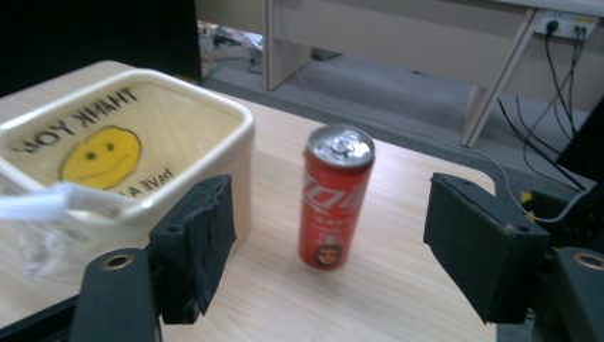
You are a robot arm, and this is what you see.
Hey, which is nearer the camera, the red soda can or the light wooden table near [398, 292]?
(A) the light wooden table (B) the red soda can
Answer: (B) the red soda can
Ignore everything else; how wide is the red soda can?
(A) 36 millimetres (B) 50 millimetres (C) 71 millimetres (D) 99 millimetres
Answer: (B) 50 millimetres
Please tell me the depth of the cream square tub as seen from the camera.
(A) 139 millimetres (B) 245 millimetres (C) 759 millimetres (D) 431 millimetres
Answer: (B) 245 millimetres
